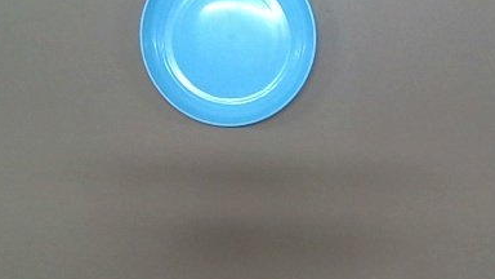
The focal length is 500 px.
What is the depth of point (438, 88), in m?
0.596
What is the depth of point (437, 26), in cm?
58.3
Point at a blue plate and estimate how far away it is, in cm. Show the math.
Location: (228, 29)
Edges: (141, 36), (315, 36)
Apparent span = 315 - 141 = 174 px
Real span: about 19.5 cm
Distance from the camera = focal length * real span / apparent span = 500 * 19.5 / 174 = 56.0 cm
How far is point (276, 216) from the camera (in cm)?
61.8
